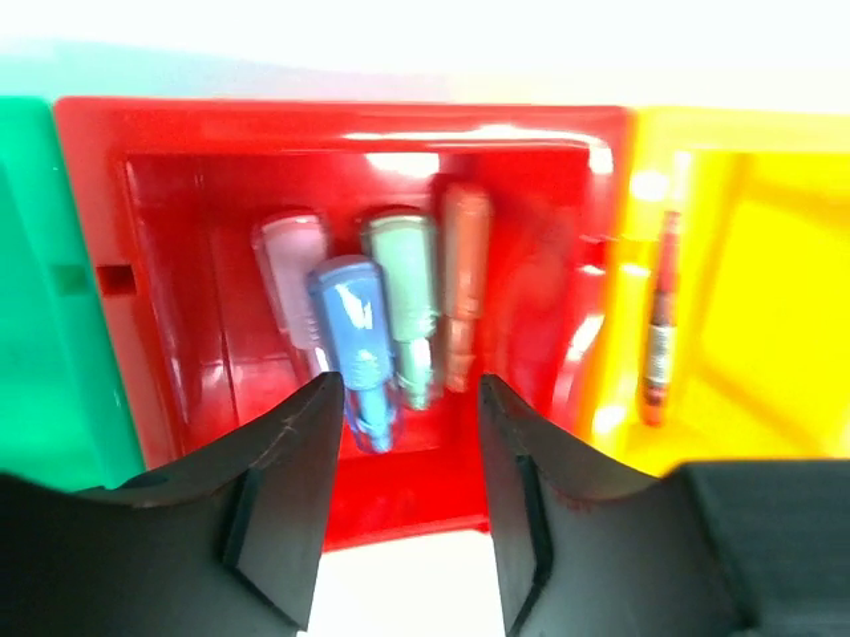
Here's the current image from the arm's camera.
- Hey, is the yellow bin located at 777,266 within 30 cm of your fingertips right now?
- yes
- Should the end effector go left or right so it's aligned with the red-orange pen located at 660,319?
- right
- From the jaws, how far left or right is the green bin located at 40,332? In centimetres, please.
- left by 12.7 cm
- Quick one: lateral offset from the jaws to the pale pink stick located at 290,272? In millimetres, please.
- left by 41 mm
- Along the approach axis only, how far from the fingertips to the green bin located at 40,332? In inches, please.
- about 1.1 in
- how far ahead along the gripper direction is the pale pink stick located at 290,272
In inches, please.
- about 1.7 in
